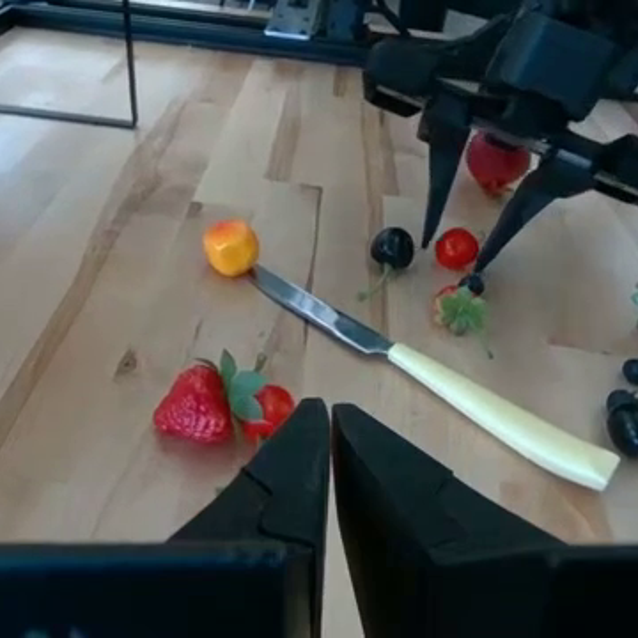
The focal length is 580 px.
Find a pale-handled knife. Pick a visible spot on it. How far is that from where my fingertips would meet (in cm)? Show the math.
Where the fingertips would meet: pixel (331, 425), depth ≈ 11.0 cm
Pale-handled knife: pixel (566, 454), depth ≈ 24.1 cm
Forward = object depth − fingertip depth = 24.1 − 11.0 = 13.1 cm
Right of the fingertips ≈ 11.2 cm
Down from the fingertips ≈ 3.6 cm
Straight-line distance = √(forward² + right² + down²) = √(13.1² + 11.2² + 3.6²) = 17.6 cm
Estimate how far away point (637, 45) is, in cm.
26.3
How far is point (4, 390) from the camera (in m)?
0.26
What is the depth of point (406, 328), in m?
0.31
